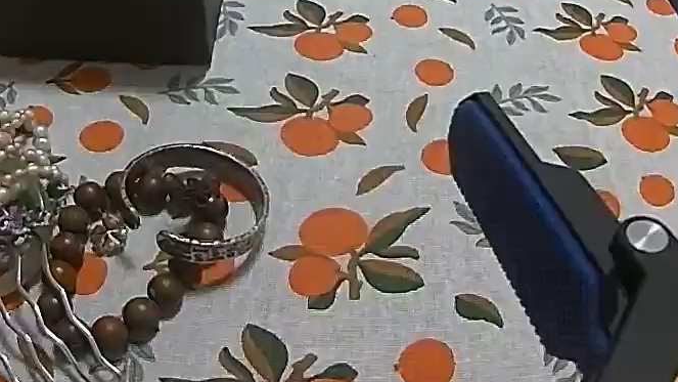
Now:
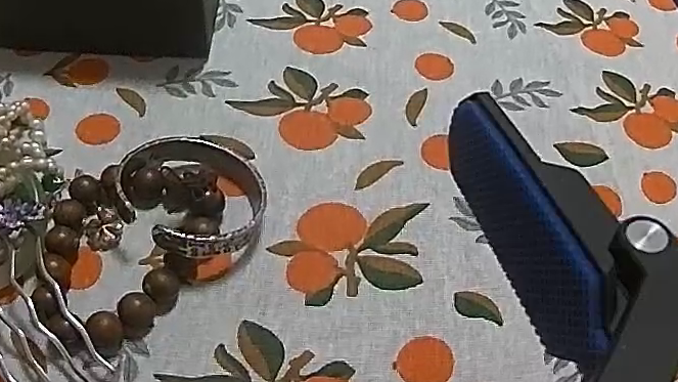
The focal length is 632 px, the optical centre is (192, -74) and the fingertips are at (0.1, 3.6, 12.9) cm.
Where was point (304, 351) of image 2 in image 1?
[307, 354]
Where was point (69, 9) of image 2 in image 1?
[71, 17]
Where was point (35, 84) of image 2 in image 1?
[38, 92]
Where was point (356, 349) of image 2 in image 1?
[358, 352]
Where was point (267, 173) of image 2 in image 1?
[269, 179]
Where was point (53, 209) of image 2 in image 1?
[58, 215]
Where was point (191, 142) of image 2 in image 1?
[194, 149]
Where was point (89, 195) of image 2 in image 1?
[94, 201]
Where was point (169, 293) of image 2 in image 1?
[173, 298]
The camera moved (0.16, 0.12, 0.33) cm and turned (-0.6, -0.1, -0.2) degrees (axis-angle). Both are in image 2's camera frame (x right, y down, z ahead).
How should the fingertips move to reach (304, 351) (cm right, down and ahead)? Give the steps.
Match in image 1: (307, 354)
Lens distortion: too large to triangulate
Depth ≈ 18.2 cm
Right of the camera ≈ 3.9 cm
Down from the camera ≈ 14.9 cm
From the fingertips = (right, down, depth) - fingertips = (3.9, 14.9, 18.2) - (0.1, 3.6, 12.9) = (3.8, 11.3, 5.3) cm
If I closed now, would that point be between the fingertips? no
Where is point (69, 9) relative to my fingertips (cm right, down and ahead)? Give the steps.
Match in image 1: (71, 17)
Lens distortion: small
With the camera's turn undone = (71, 17) rotated by (0.6, 0.1, 0.2) degrees = (72, 10)
Disparity in x = 72 - 69 = 3 px, too small to triangulate
Depth ≈ 32.4 cm
Right of the camera ≈ -6.5 cm
Down from the camera ≈ 4.4 cm
From the fingertips = (right, down, depth) - fingertips = (-6.5, 4.4, 32.4) - (0.1, 3.6, 12.9) = (-6.6, 0.8, 19.5) cm
If I closed now, would that point be between the fingertips? no
